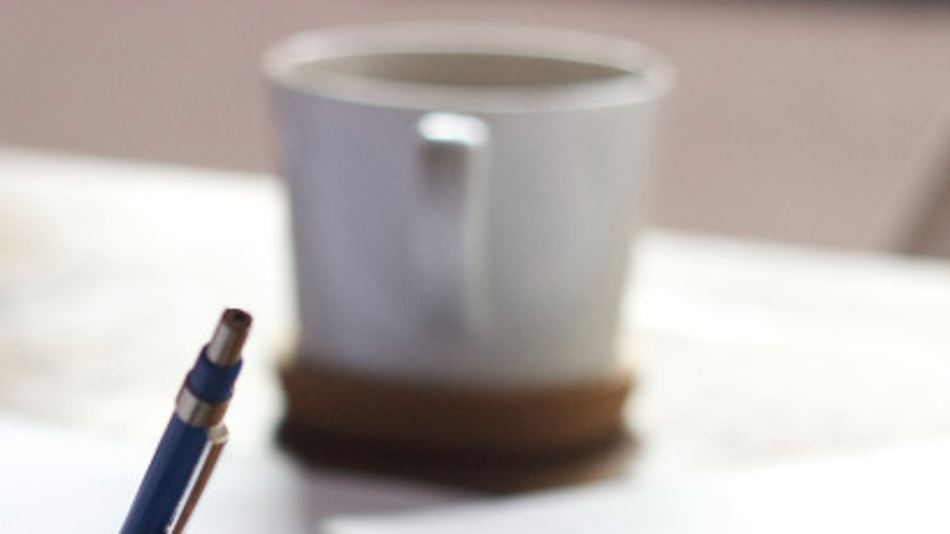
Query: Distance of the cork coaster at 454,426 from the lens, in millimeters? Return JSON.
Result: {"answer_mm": 832}
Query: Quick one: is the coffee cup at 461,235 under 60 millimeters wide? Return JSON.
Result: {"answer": false}
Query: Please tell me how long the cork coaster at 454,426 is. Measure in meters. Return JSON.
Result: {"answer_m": 0.089}
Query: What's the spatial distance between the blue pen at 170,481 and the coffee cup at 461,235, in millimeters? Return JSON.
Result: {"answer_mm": 252}
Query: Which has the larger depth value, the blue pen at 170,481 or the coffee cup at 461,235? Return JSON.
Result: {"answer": "coffee cup"}
